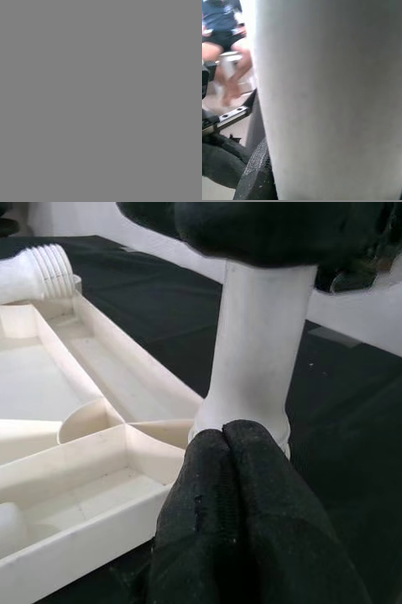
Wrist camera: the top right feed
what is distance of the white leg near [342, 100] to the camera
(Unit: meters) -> Roughly 0.045m.
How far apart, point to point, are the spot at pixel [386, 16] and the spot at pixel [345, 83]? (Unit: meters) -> About 0.017m.
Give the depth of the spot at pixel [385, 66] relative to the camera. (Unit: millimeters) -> Looks like 40mm.
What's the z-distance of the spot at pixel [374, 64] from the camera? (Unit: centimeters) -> Roughly 4.0cm from the viewpoint.
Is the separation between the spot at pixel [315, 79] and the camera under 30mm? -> no
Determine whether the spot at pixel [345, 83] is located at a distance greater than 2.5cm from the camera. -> yes
